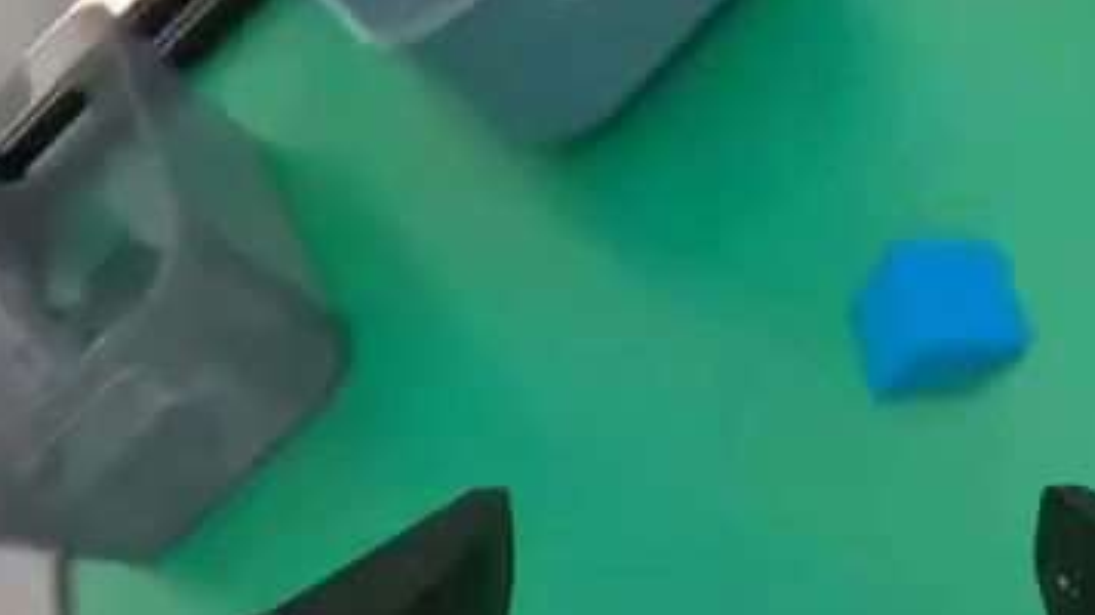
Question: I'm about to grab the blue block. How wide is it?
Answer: roughly 1.6 in

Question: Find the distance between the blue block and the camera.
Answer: roughly 9.2 in

